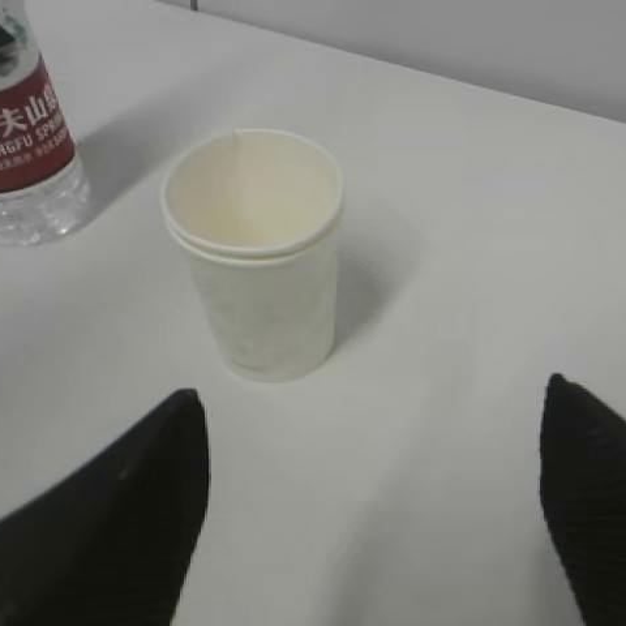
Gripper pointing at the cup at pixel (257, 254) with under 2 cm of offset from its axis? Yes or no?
No.
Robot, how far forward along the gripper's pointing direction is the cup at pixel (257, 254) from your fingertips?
Only counting the approach direction, the cup at pixel (257, 254) is forward of the fingertip plane by 9.7 cm.
